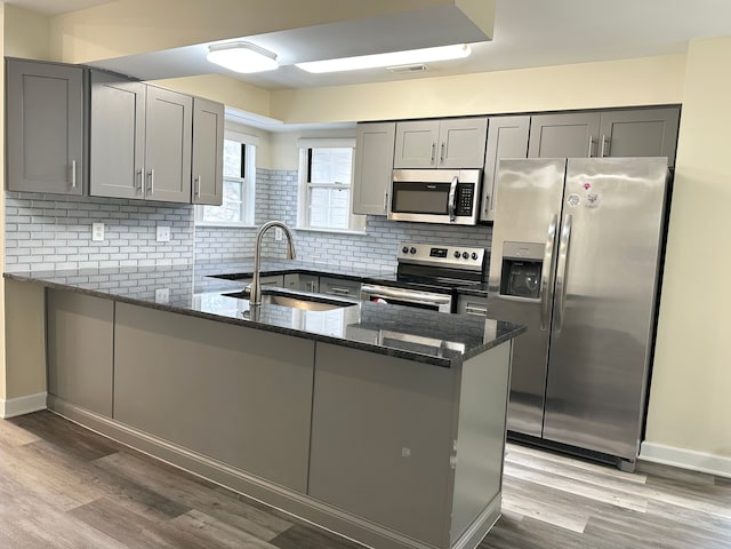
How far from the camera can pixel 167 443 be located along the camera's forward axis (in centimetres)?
305

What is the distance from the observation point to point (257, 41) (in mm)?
2635

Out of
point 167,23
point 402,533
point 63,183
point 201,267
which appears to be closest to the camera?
point 402,533

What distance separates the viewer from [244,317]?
7.97 ft

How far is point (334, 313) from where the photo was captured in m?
2.66

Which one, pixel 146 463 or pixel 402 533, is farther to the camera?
pixel 146 463

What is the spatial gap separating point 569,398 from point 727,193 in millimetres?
1537

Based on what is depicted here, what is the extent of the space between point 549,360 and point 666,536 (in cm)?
120

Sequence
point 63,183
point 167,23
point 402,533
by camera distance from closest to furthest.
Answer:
point 402,533
point 167,23
point 63,183

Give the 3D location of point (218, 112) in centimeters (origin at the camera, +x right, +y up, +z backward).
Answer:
(-113, 125, -427)

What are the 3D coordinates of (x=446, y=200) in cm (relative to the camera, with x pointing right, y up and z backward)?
(65, 60, -448)

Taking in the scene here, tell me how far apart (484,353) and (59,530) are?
1.97 metres

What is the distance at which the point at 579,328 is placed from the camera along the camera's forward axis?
3445mm

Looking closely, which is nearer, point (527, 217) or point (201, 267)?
point (527, 217)

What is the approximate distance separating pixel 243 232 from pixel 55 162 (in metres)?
2.47

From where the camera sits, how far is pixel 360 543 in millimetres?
2363

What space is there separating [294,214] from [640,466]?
3.91m

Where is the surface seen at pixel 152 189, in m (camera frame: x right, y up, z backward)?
(-1.46, 0.58, -3.80)

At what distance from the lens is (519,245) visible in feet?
11.9

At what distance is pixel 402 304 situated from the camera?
14.5 feet

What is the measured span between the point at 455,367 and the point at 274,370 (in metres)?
0.94

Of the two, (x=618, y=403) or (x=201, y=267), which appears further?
(x=201, y=267)

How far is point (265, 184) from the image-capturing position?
19.5 ft
